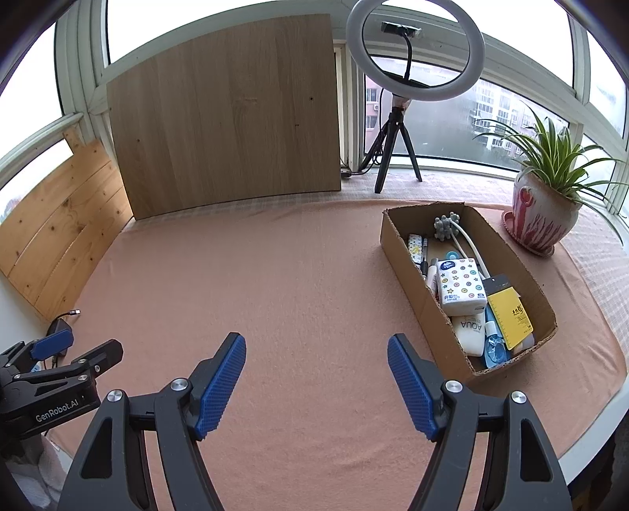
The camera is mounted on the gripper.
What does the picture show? A robot gripper faces a pink-covered table by curved windows, with a cardboard box of small items, a potted plant, a ring light on a tripod and wooden boards.
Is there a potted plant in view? Yes, on the right.
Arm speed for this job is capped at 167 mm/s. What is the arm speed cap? 167 mm/s
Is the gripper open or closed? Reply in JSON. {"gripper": "open"}
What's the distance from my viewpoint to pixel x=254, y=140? approx. 0.430 m
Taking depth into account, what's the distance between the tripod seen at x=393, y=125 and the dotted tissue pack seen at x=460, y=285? approx. 0.368 m
